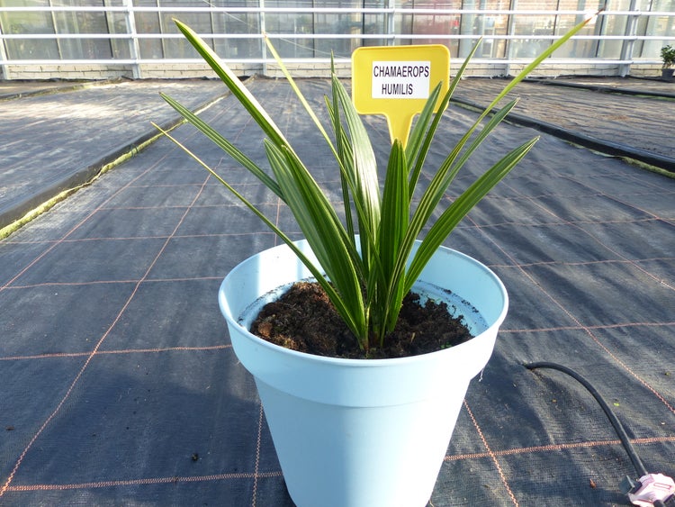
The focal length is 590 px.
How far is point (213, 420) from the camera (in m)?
0.540
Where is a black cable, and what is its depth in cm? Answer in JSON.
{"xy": [604, 408], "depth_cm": 52.2}
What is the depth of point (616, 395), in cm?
56.1
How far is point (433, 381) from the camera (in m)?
0.343
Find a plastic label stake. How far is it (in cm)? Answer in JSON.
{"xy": [398, 82], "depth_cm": 56.8}
